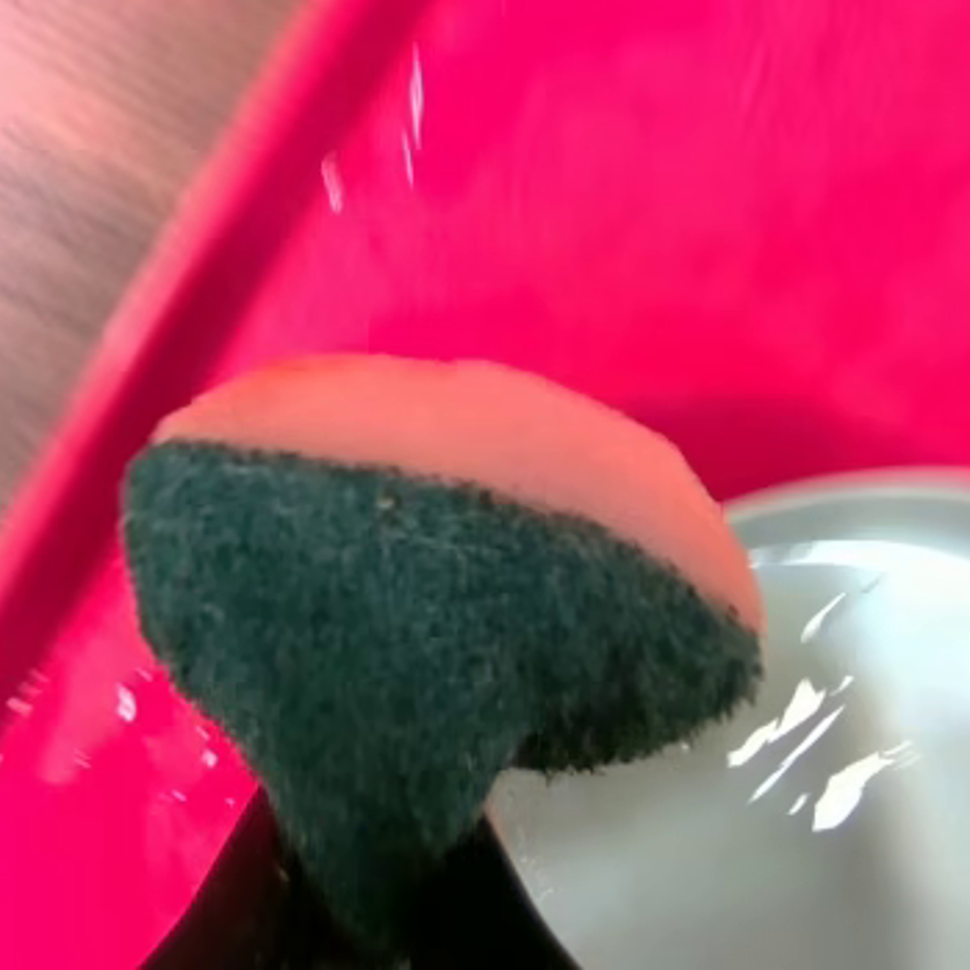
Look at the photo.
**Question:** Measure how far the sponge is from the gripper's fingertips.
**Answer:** 3 cm

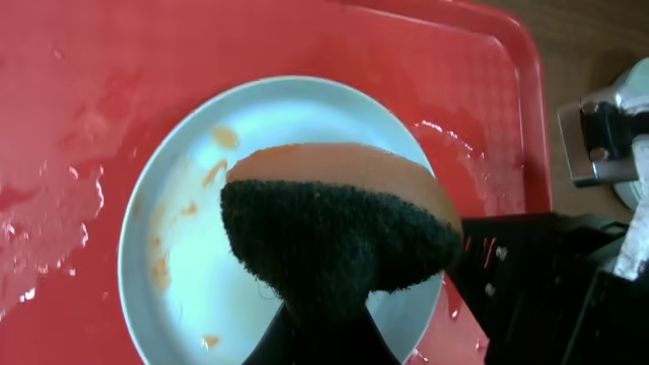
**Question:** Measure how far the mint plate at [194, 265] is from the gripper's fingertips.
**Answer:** 10 cm

